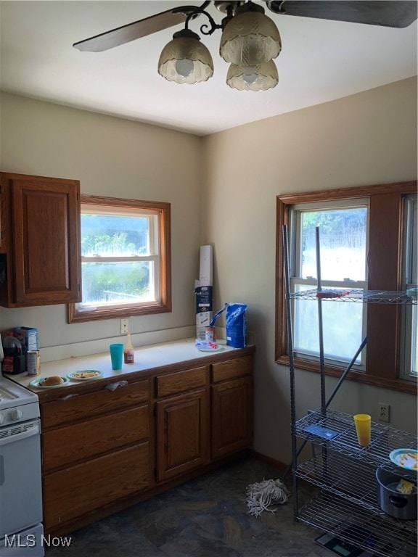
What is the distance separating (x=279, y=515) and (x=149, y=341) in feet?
4.81

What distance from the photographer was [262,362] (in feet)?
10.8

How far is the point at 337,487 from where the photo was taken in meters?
2.72

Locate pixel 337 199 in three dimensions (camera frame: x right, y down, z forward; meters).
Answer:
(0.81, -0.50, 2.78)

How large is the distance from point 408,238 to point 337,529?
1681mm

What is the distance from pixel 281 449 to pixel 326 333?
0.93 meters

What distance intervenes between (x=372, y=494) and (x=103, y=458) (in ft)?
5.12

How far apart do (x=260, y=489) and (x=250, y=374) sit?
798mm

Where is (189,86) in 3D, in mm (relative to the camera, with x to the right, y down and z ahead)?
(-114, -1098, 2521)

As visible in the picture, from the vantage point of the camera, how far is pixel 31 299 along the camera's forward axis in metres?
2.49

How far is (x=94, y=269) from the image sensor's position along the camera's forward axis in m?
3.11

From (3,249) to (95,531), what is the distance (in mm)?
1655

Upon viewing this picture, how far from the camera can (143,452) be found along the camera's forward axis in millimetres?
2705

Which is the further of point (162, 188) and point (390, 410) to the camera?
point (162, 188)

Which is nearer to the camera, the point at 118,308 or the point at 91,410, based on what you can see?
the point at 91,410

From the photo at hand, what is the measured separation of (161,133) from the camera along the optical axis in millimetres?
3387

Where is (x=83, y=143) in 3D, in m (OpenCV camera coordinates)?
(-0.84, -0.90, 2.95)

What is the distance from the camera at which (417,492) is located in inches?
82.3

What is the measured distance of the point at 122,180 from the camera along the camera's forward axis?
3154 mm

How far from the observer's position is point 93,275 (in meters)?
3.11

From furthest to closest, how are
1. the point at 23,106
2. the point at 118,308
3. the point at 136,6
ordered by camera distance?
1. the point at 118,308
2. the point at 23,106
3. the point at 136,6

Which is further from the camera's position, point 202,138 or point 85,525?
point 202,138

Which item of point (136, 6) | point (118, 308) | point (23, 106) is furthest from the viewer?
point (118, 308)
